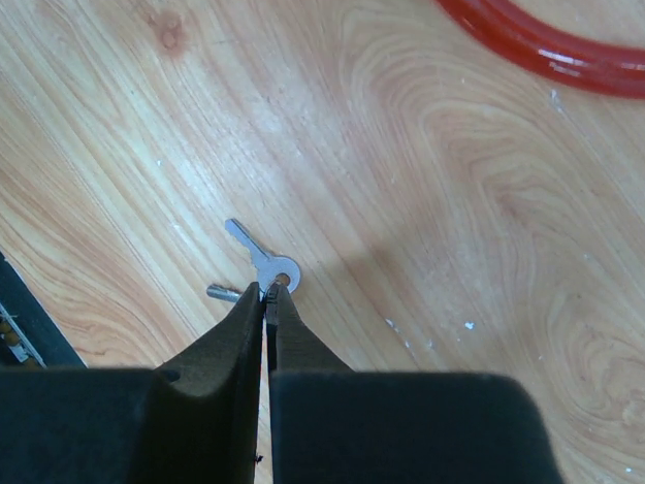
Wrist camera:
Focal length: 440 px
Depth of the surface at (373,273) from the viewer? Approximately 15.5 cm
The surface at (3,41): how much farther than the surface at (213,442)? Approximately 10.6 cm
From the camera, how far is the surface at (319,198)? Approximately 15.2 cm
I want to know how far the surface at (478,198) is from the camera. Approximately 14.5 cm
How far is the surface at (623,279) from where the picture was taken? Approximately 14.4 cm
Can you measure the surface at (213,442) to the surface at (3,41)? Approximately 18.2 cm
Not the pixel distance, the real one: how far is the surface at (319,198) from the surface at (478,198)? Approximately 5.1 cm
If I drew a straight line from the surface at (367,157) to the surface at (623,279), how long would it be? Approximately 8.8 cm
